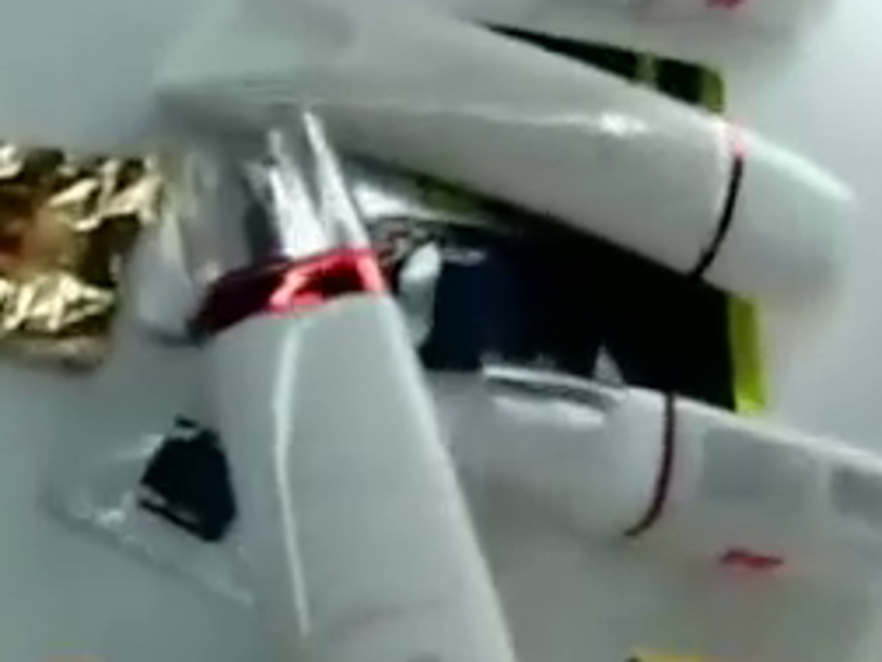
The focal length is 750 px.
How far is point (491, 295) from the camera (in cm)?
17.7
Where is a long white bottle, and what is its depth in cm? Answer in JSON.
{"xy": [362, 551], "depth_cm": 11.9}
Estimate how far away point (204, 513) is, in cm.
15.8
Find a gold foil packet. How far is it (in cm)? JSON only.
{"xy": [43, 225], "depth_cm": 18.6}
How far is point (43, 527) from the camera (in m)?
0.158
